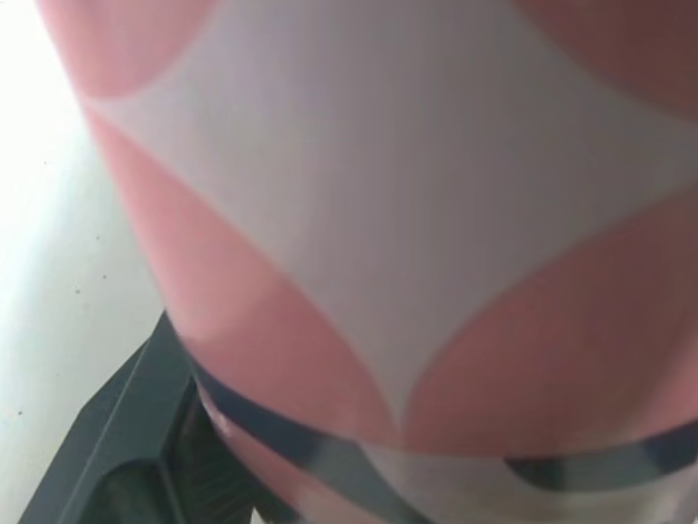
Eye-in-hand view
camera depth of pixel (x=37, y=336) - 13.2 cm.
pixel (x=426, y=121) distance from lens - 4.1 cm.
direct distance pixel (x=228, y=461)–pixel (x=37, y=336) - 8.1 cm.
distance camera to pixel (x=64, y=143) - 15.0 cm.
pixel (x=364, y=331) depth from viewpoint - 5.2 cm.
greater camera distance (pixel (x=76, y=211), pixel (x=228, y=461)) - Pixel (x=76, y=211).
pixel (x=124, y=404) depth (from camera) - 6.5 cm.
